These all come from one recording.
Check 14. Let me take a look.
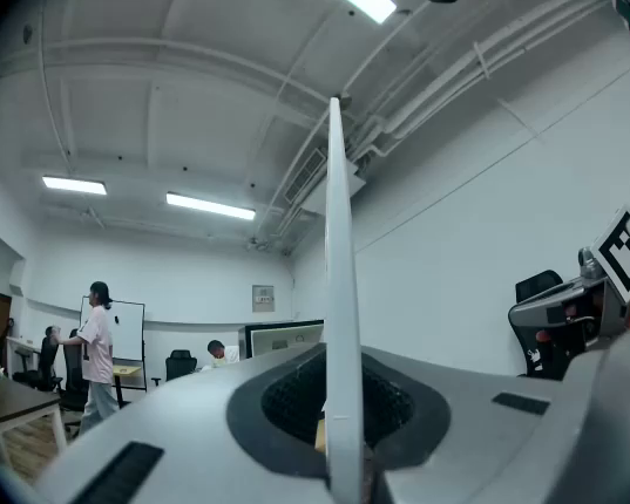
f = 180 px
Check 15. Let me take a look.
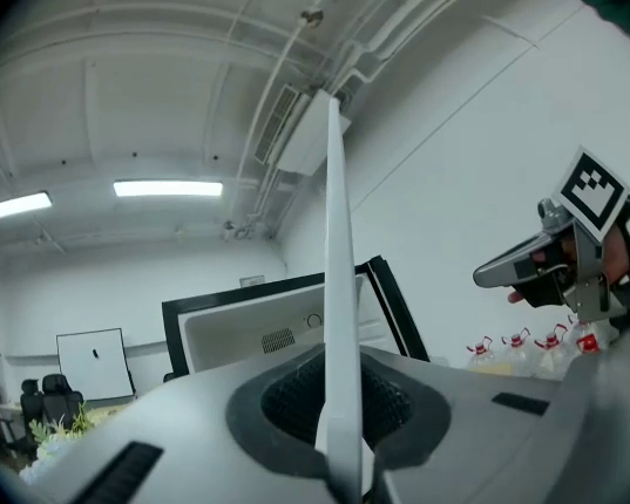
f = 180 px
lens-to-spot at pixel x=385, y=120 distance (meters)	1.59
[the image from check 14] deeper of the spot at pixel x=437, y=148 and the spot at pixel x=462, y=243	spot at pixel x=437, y=148
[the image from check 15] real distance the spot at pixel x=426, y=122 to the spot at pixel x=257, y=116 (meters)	1.59
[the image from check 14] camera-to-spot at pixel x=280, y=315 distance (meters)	3.51
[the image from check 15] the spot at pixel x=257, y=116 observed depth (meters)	1.45
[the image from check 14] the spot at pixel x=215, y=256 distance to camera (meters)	3.34
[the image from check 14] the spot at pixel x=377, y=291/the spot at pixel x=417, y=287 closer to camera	spot at pixel x=417, y=287
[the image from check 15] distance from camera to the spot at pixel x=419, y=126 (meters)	1.30
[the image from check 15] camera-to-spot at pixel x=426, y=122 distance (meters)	1.24
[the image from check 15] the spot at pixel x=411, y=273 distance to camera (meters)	1.48
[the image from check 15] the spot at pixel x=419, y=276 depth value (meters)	1.41
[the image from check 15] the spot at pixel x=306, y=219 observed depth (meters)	2.80
